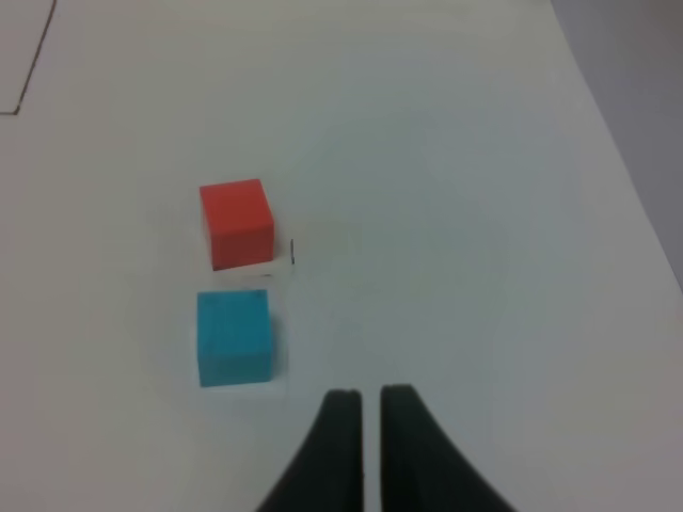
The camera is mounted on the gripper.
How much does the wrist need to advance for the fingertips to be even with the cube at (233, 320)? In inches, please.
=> About 8.8 inches
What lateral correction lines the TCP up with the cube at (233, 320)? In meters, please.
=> Left 0.058 meters
